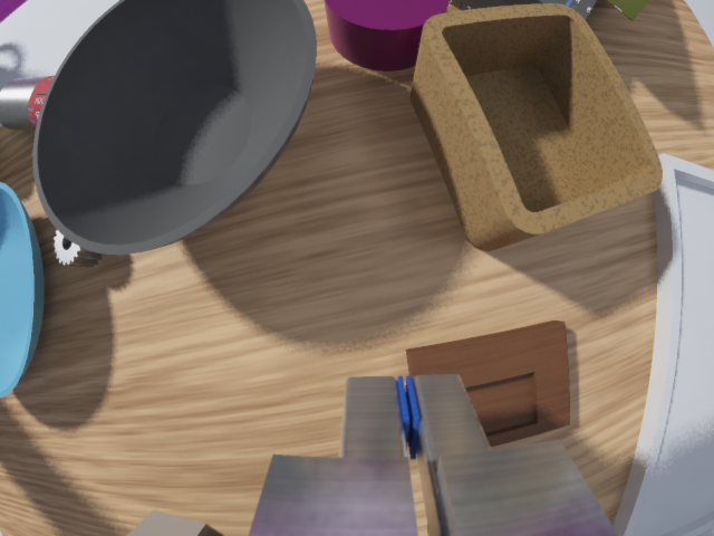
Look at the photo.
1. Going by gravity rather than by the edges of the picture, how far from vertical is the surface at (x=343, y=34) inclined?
0 degrees
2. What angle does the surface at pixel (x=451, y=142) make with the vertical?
0 degrees
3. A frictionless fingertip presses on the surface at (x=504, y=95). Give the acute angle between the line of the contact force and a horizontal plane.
90 degrees
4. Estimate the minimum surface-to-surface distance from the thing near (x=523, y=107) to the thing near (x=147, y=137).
0.03 metres
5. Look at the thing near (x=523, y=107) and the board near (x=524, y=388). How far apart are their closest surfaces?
0.03 metres
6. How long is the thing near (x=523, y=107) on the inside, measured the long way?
0.07 metres
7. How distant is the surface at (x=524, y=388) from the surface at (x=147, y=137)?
0.20 metres
